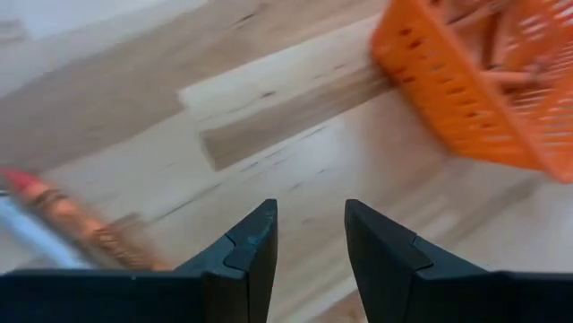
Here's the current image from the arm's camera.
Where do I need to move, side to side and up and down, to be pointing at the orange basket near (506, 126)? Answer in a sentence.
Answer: Slide 8.2 centimeters to the right and 2.8 centimeters up.
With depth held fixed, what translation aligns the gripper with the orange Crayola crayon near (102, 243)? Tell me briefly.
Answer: Just 9.3 centimeters to the left and 2.1 centimeters down.
